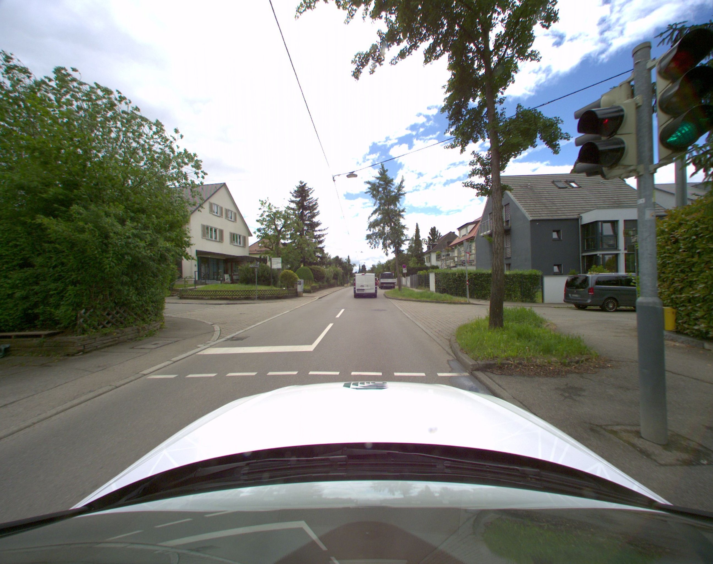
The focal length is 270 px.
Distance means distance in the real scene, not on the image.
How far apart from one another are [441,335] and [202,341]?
6.12 m

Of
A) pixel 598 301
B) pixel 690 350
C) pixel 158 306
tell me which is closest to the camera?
pixel 690 350

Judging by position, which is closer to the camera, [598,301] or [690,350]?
[690,350]

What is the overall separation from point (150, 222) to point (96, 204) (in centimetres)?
105

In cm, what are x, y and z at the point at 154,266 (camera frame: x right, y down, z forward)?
(-561, -36, 721)

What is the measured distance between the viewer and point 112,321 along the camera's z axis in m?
6.29

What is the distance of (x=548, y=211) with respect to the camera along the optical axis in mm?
21960

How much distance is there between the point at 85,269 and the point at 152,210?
8.04 ft

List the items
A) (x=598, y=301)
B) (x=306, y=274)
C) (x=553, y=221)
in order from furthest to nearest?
(x=306, y=274) > (x=553, y=221) > (x=598, y=301)

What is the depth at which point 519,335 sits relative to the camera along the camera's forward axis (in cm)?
522

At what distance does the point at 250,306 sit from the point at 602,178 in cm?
1595

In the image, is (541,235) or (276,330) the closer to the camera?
(276,330)

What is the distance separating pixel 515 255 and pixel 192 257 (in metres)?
24.7

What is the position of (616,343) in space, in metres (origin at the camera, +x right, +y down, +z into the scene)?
(5.16, 1.27, 5.41)

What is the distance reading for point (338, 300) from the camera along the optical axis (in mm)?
19038

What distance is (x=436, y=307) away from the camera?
1379 cm

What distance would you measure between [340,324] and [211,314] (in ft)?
22.1

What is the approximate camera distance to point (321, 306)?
14919mm

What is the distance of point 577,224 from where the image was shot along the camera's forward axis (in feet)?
70.6

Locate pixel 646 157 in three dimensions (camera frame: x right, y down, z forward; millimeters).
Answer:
(2518, -1069, 2358)

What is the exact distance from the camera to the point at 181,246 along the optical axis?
9091 mm

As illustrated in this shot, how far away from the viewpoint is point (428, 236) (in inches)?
2682

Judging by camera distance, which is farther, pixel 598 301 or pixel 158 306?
pixel 598 301
